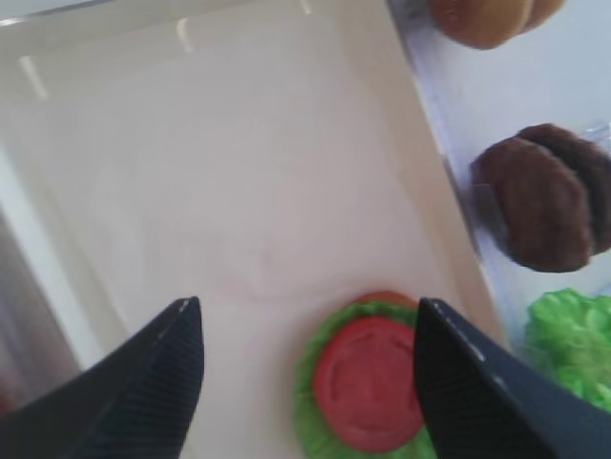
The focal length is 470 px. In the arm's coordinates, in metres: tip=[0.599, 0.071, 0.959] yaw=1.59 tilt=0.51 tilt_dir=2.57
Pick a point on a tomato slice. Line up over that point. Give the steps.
Tomato slice: pixel (364, 378)
Where the gripper would land: (220, 267)
Error right in the image ≈ 0.081 m
Error up in the image ≈ -0.065 m
Image right, in the arm's axes = (cos(yaw), sin(yaw)) = (cos(1.59), sin(1.59)) = (-0.019, 1.000)
Image up, in the arm's axes = (-sin(yaw), cos(yaw)) = (-1.000, -0.019)
Move = error right × image right + error up × image up = 0.081 × (-0.019, 1.000) + (-0.065) × (-1.000, -0.019) = (0.063, 0.082) m
Goal = tip + move = (0.599, 0.071) + (0.063, 0.082) = (0.662, 0.153) m
Distance to move = √(0.063² + 0.082²) = 0.103 m
Lined up to begin with (within 0.02 m)? 0.103 ≥ 0.02, so no
